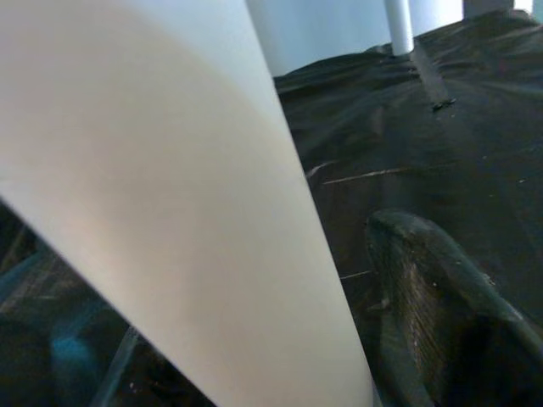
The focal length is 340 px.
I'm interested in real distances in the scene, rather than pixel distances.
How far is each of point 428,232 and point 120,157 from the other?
6.1cm

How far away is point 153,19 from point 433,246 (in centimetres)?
6.1

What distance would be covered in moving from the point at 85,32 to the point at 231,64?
0.018 m

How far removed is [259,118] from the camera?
0.054 m

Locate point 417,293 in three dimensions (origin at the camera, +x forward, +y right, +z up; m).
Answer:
(0.065, 0.027, -0.018)

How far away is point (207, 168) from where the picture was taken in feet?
0.187

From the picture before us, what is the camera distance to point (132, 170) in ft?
0.164

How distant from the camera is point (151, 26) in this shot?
0.043 meters

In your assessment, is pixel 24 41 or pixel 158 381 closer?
pixel 24 41

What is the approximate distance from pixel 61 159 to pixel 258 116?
0.092 feet

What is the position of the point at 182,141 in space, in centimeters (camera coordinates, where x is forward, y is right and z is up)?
(5.6, -1.4, 0.9)

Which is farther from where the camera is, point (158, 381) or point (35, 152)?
point (158, 381)

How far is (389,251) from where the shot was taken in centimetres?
7.4

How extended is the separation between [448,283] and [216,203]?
43mm

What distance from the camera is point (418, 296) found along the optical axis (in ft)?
0.212

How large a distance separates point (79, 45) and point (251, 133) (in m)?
0.025

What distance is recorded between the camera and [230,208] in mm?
57

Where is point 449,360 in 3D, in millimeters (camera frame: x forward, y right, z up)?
(60, 31, -29)

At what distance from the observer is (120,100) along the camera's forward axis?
46 millimetres

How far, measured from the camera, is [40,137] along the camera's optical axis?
0.036m
